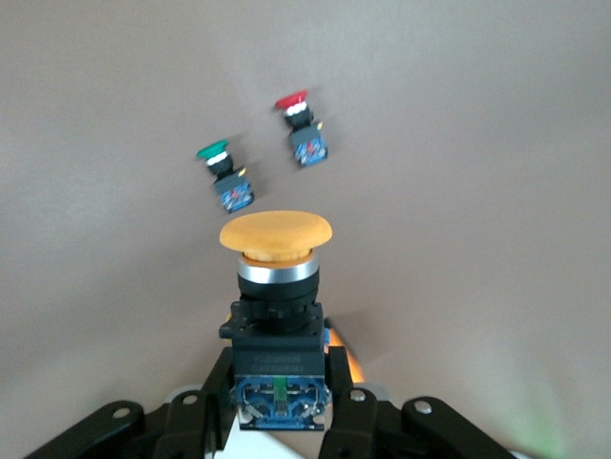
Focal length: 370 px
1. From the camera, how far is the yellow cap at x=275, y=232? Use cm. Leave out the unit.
13.4
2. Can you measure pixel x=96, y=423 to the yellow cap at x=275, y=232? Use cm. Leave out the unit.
7.8
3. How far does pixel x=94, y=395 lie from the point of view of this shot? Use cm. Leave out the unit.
53.5
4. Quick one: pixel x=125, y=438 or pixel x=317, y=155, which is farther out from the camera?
pixel x=317, y=155
